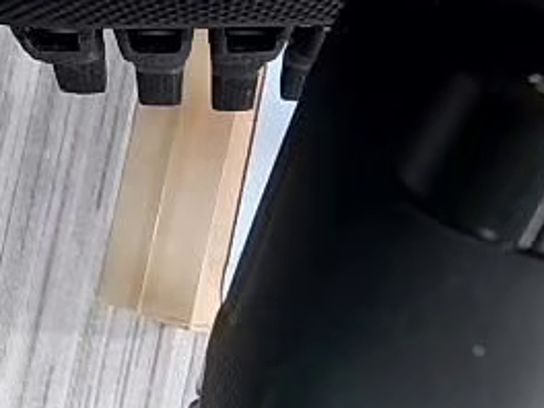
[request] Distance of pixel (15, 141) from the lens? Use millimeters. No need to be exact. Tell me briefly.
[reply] 820 millimeters from the camera.
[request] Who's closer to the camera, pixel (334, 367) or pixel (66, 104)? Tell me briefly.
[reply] Pixel (334, 367), I think.
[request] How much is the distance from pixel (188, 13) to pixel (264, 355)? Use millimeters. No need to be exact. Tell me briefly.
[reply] The distance is about 52 millimeters.
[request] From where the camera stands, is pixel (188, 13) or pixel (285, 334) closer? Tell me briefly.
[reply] That's pixel (285, 334).
